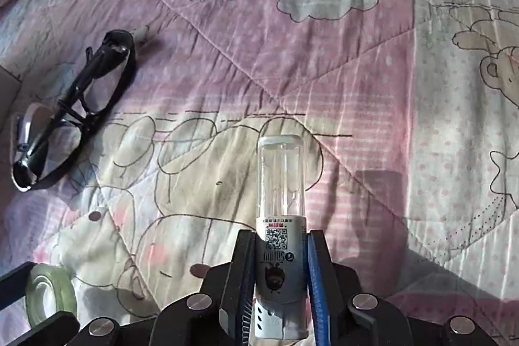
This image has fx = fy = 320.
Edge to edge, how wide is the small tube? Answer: 17 mm
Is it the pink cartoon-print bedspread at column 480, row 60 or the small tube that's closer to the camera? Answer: the small tube
